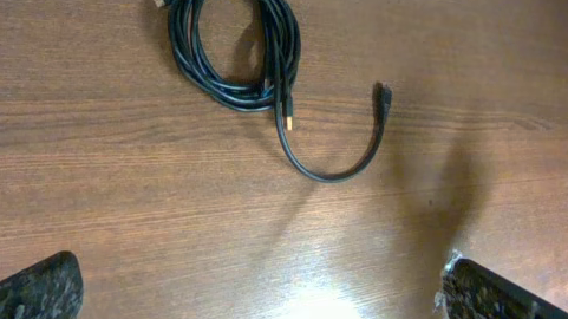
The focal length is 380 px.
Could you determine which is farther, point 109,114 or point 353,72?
point 353,72

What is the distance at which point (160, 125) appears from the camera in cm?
31.1

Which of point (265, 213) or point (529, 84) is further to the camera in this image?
point (529, 84)

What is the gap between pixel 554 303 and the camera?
0.534 meters

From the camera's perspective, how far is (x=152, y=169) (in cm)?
30.4

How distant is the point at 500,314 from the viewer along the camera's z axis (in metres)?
0.080

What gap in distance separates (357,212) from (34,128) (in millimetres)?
293

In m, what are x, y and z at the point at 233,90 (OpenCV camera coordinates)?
(-0.044, -0.060, 0.329)

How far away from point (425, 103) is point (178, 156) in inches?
12.09

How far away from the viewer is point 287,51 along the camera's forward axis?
35.5 centimetres

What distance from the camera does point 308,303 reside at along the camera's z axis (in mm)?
355

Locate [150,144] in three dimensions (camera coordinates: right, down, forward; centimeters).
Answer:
(-10.8, -1.2, 30.5)

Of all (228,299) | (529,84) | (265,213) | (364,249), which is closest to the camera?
(228,299)

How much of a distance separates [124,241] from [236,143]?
12.1cm

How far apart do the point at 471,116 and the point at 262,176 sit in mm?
316

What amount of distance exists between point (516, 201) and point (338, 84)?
312mm

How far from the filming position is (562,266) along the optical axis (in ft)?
1.818

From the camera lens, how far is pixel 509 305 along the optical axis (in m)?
0.077

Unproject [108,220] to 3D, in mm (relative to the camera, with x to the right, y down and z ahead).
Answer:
(-132, 45, 284)

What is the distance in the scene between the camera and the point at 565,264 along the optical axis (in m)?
0.558

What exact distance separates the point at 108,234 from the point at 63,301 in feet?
0.702

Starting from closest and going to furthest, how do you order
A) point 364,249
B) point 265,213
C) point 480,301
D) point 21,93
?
point 480,301
point 21,93
point 265,213
point 364,249

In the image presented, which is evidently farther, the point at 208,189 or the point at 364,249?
the point at 364,249
